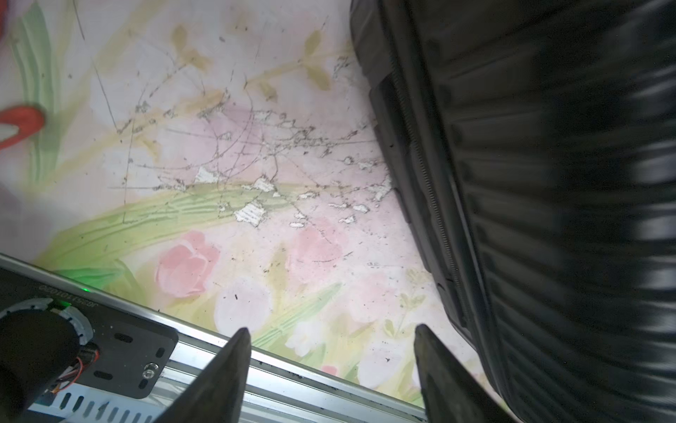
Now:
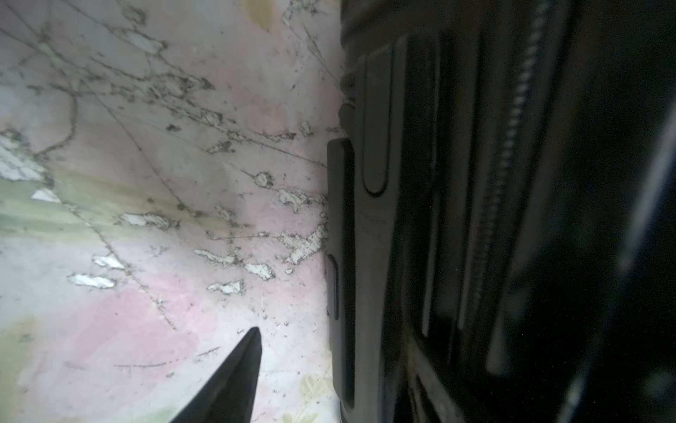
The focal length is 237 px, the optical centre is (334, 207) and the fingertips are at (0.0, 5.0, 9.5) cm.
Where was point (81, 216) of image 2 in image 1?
[287, 199]
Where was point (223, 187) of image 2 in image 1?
[331, 171]
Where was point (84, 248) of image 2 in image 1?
[291, 212]
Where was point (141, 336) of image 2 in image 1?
[318, 247]
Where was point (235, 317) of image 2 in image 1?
[356, 235]
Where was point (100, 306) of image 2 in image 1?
[301, 235]
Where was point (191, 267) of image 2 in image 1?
[329, 212]
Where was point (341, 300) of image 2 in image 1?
[413, 210]
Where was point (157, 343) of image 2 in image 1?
[325, 250]
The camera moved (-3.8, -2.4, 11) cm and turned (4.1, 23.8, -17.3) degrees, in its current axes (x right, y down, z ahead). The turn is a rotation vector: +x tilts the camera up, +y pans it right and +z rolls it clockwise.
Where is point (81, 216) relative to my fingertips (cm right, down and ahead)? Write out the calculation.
In image 1: (287, 199)
Lens distortion: small
With the camera's turn undone = (287, 199) rotated by (-4.1, -23.8, 17.3) degrees = (173, 183)
Shift in x = 173 - 81 = 92 px
Pixels from centre = 173 - 334 = -161 px
Depth = (focal length * move right - pixels from centre * move ahead) / shift = (237 * (-3.8) - (-161) * 11) / 92 = (-900.6 - (-1771)) / 92 = 870.4 / 92 = 9.5 cm
Right of the camera = (x - centre x) * depth / focal length = (81 - 334) * 9.5 / 237 = -10.1 cm
Down from the camera = (y - centre y) * depth / focal length = (216 - 207) * 9.5 / 237 = 0.4 cm
From the fingertips = (right, down, depth) - fingertips = (-10.1, 0.4, 9.5) - (0.0, 5.0, 9.5) = (-10.1, -4.6, 0.0) cm
Between the fingers? no
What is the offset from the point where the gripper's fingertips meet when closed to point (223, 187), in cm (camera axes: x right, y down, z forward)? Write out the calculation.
In image 1: (331, 171)
Lens distortion: small, but non-square pixels can throw off triangulation
Depth by eye: about 12.0 cm
Right of the camera = (x - centre x) * depth / focal length = (223 - 334) * 12.0 / 237 = -5.6 cm
Down from the camera = (y - centre y) * depth / focal length = (187 - 207) * 12.0 / 237 = -1.0 cm
From the fingertips = (right, down, depth) - fingertips = (-5.6, -1.0, 12.0) - (0.0, 5.0, 9.5) = (-5.6, -6.0, 2.5) cm
Between the fingers? no
